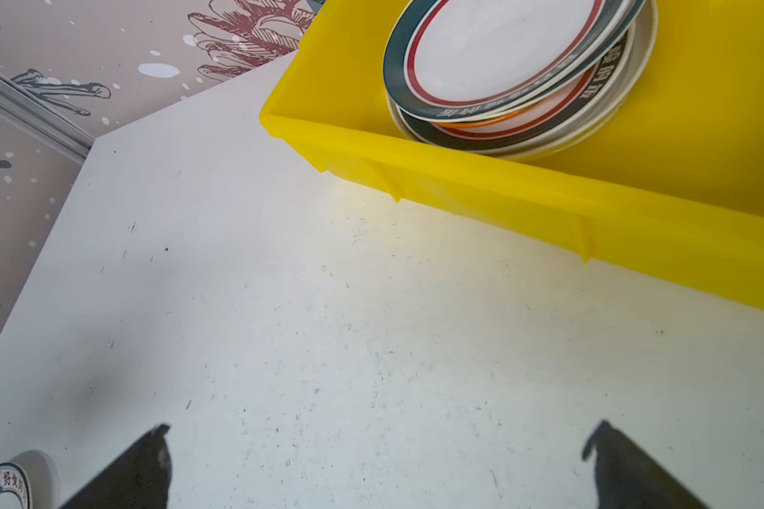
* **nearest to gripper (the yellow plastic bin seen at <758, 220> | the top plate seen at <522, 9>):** the yellow plastic bin
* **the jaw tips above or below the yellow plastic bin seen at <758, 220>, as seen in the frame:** below
